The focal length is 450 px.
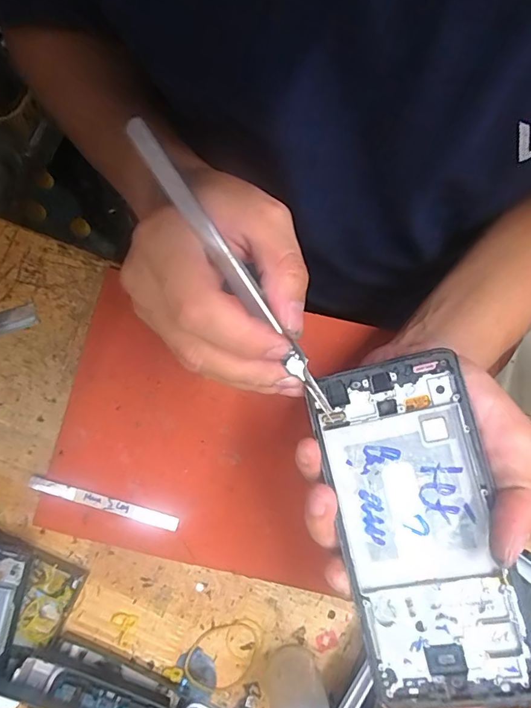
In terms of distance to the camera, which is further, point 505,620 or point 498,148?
point 498,148

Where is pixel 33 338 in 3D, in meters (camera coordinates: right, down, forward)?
(-0.183, -0.012, 0.358)

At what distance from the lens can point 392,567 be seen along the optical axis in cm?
21.6

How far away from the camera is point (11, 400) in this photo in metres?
0.349

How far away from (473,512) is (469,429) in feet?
0.127

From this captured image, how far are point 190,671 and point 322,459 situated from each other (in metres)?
0.215

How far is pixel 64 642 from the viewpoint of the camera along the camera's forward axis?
318mm

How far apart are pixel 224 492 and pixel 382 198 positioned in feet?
0.777

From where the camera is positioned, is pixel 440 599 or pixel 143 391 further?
pixel 143 391

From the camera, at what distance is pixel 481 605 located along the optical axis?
204mm

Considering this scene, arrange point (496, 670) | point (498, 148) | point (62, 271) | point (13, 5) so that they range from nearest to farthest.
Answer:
point (496, 670), point (498, 148), point (13, 5), point (62, 271)

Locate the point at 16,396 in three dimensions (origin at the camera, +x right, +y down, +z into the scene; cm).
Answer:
(-19.2, 3.3, 35.0)

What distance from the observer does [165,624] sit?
1.066 ft

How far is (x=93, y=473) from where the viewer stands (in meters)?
0.338

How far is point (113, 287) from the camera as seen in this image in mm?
362

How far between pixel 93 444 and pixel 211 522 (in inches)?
4.19

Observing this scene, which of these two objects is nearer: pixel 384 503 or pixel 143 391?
pixel 384 503

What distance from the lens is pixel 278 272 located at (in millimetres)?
210

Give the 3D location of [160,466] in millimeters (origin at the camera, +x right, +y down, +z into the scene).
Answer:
(-79, 85, 340)

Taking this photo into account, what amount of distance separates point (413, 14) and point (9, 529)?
1.304 feet

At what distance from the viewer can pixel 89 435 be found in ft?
1.125

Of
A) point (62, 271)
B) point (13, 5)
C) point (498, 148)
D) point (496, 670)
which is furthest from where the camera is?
point (62, 271)

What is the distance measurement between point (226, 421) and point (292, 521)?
0.289 ft
